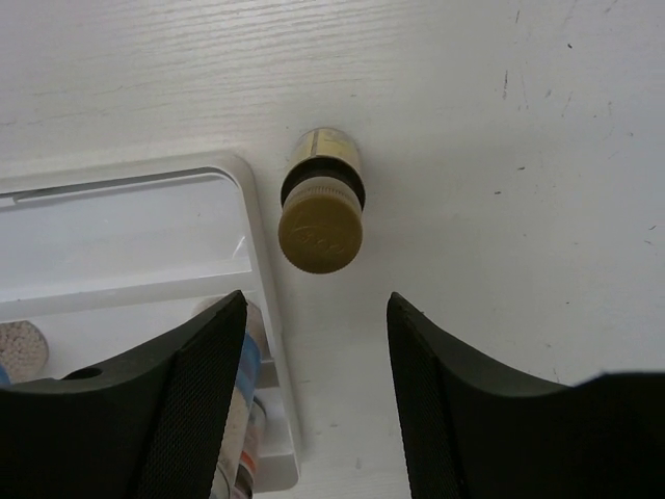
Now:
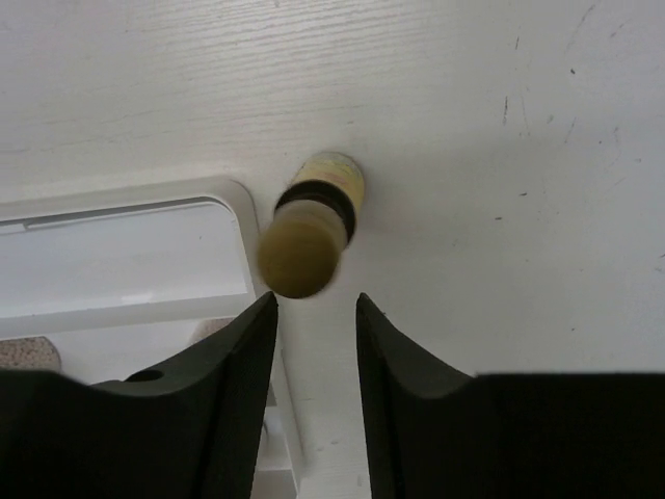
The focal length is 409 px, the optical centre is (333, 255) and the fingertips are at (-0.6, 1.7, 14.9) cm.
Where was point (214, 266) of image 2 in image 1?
[216, 244]
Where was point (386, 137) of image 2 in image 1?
[387, 111]
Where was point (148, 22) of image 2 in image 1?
out of view
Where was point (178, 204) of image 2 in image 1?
[180, 175]
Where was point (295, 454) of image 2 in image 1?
[296, 438]
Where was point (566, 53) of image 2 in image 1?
[564, 27]
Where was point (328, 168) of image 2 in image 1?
[335, 143]
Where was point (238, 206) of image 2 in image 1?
[242, 179]
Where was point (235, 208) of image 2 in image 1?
[240, 181]
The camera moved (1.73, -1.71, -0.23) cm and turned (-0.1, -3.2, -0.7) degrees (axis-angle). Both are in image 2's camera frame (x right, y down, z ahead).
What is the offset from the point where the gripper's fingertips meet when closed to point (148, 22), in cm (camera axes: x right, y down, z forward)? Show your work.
Same point in image 1: out of view, so can't triangulate
Depth by eye ≈ 24.3 cm
Right of the camera ≈ -11.2 cm
Down from the camera ≈ -14.1 cm
Offset = (right, down, depth) - fingertips = (-11.2, -14.1, 24.3) - (-0.6, 1.7, 14.9) = (-10.6, -15.8, 9.4) cm
Would the fingertips close on that exact spot? no
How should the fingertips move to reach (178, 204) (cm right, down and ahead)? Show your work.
Same point in image 1: (180, 175)
Lens distortion: small
Corrected for the turn = (180, 175) rotated by (0.1, 3.2, 0.7) degrees = (206, 174)
Parallax in y = 174 - 204 = -30 px
Pixels from centre = 174 - 255 = -81 px
Depth = (focal length × move down - pixels from centre × move ahead) / parallax = (409 × (-1.71) - (-81) × (-0.23)) / (-30) = (-699.39 - 18.63) / (-30) = -718.02 / (-30) = 23.9 cm
Right of the camera = (x - centre x) × depth / focal length = (178 - 333) × 23.9 / 409 = -9.1 cm
Down from the camera = (y - centre y) × depth / focal length = (204 - 255) × 23.9 / 409 = -3.0 cm
Offset = (right, down, depth) - fingertips = (-9.1, -3.0, 23.9) - (-0.6, 1.7, 14.9) = (-8.5, -4.7, 9.0) cm
Would the fingertips close on that exact spot? no
